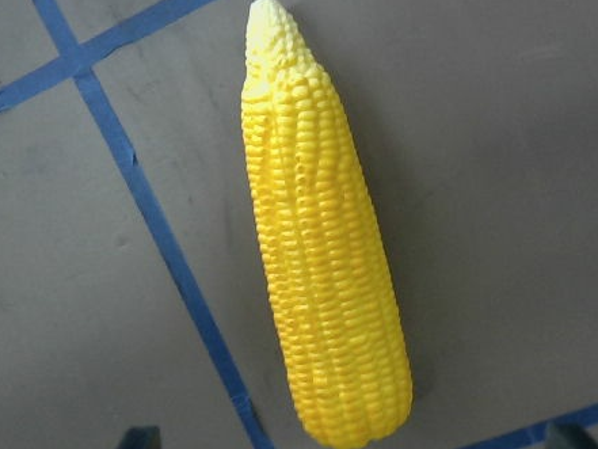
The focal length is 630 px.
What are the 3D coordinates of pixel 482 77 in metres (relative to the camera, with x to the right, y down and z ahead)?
(0.076, -0.061, 0.259)

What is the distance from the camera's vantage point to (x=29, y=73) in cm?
28.4

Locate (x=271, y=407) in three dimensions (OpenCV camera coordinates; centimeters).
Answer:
(-1.3, 8.9, 30.6)

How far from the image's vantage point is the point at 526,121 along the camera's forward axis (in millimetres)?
261

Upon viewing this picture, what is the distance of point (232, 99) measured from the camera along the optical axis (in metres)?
0.275

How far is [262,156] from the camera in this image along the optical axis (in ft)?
0.783

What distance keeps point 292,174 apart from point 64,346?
15.9 centimetres

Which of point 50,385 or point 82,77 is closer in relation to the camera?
point 82,77

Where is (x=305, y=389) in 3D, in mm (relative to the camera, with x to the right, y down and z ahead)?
(3, 67, 255)

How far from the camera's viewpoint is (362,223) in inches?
9.56

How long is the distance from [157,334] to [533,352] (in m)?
0.175

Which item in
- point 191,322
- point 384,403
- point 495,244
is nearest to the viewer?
point 384,403

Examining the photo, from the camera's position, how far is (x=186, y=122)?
0.280 metres

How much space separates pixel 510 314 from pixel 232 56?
0.167 metres

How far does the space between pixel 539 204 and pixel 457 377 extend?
8.8cm

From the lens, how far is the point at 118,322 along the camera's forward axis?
12.04 inches

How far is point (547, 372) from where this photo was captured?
11.18 inches

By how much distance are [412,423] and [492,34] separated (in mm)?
179

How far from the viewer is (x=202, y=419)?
31.2 centimetres

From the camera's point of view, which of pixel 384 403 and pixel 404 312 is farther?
pixel 404 312

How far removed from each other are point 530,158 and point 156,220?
0.168m

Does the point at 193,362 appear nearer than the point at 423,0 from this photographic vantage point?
No

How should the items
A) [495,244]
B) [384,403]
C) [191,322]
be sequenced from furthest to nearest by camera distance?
[191,322], [495,244], [384,403]
